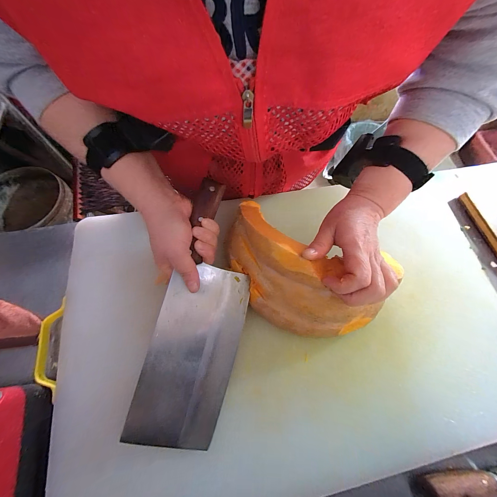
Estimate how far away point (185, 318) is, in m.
0.27
